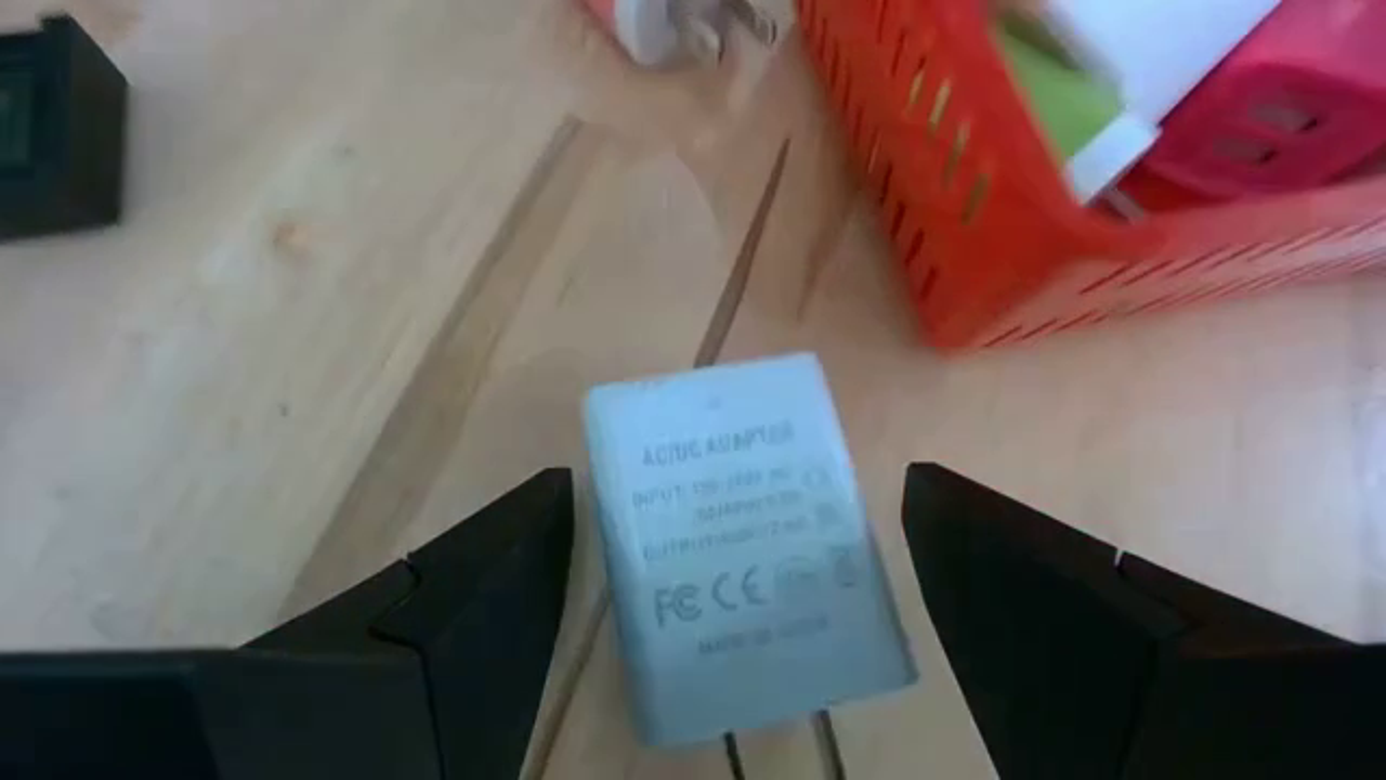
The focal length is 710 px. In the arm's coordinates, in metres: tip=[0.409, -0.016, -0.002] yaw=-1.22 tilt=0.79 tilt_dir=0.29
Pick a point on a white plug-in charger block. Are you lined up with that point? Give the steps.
White plug-in charger block: pixel (759, 620)
Where the gripper would land if it went straight down: (761, 509)
Offset right in the picture: about -0.004 m
Offset up in the picture: about -0.019 m
Picture right, in the arm's axes = (cos(yaw), sin(yaw)) = (cos(-1.22), sin(-1.22)) = (0.344, -0.939)
Picture up, in the arm's axes = (-sin(yaw), cos(yaw)) = (0.939, 0.344)
Move = offset right * picture right + offset up * picture up = -0.004 * (0.344, -0.939) + (-0.019) * (0.939, 0.344) = (-0.019, -0.003) m
New position = tip + move = (0.409, -0.016) + (-0.019, -0.003) = (0.390, -0.019) m
Length of the move = sqrt((-0.019)^2 + (-0.003)^2) = 0.019 m
Lined up (within 0.02 m)? 0.019 < 0.02, so yes
